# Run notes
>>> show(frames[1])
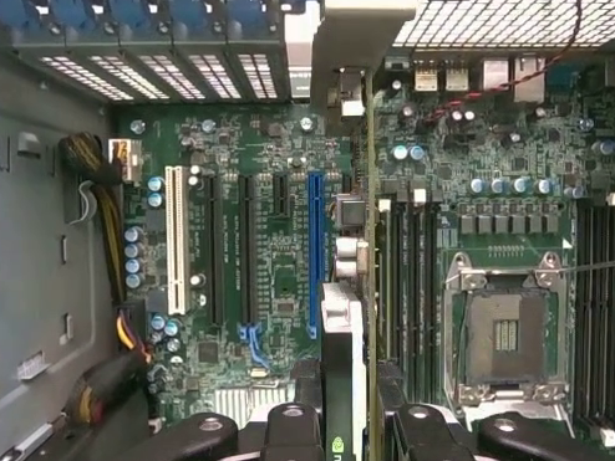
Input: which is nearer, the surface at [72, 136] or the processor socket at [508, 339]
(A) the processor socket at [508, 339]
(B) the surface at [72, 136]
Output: B
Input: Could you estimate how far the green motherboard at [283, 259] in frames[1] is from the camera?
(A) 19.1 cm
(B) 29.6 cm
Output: B
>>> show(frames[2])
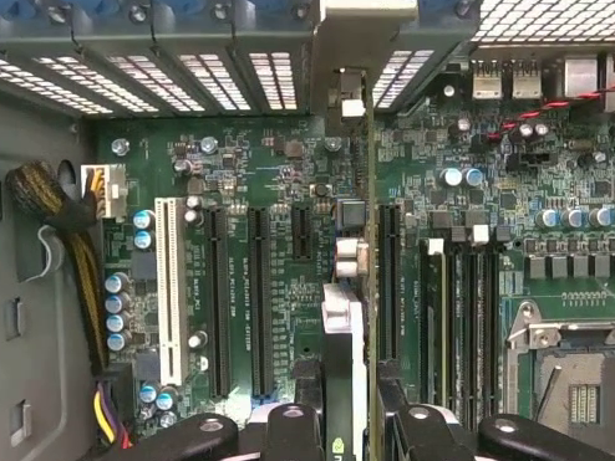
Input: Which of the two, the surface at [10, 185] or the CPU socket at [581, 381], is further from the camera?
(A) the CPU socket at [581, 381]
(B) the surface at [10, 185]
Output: A
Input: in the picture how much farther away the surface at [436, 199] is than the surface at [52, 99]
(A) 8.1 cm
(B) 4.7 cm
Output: B
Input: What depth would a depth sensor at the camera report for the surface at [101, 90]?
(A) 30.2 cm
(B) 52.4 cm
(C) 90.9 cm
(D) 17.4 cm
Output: D
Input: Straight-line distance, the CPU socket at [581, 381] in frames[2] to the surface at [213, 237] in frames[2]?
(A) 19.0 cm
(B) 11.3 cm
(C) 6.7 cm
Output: A
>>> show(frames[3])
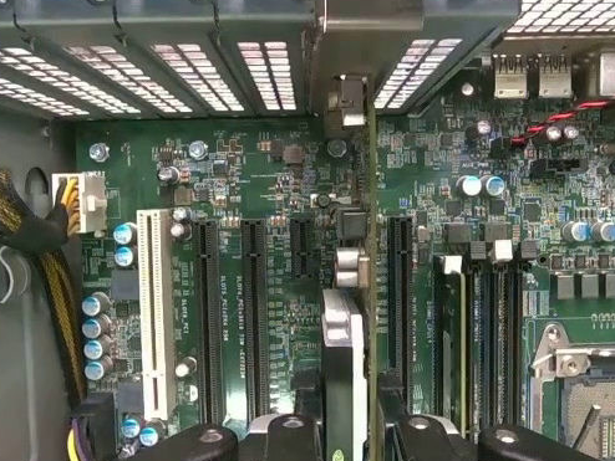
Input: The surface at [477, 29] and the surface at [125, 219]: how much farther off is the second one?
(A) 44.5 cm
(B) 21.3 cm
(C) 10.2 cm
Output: C
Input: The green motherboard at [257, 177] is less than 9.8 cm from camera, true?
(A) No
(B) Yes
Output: A
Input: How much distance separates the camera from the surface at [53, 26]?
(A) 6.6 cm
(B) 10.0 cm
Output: B
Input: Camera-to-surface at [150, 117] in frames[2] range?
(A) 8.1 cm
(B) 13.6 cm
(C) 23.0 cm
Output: C
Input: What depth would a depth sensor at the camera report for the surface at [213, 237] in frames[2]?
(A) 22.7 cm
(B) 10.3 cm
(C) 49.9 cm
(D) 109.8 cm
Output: A
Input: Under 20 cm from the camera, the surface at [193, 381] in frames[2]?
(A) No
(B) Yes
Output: A
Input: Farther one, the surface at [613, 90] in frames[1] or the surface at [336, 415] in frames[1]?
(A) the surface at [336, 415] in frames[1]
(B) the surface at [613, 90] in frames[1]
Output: B
